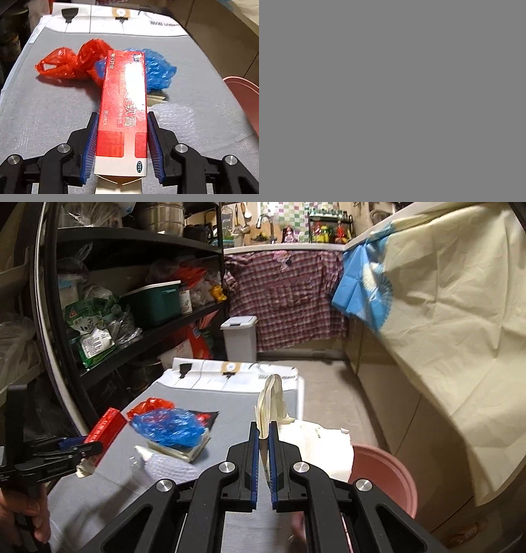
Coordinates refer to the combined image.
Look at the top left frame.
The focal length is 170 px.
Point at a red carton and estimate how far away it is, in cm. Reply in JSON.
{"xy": [123, 112], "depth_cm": 11.4}
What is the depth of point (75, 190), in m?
0.17
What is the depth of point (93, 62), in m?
0.27
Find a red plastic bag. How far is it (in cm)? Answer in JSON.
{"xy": [71, 63], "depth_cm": 28.1}
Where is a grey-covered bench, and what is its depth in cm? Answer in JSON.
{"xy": [46, 115], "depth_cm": 23.8}
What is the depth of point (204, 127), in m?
0.26
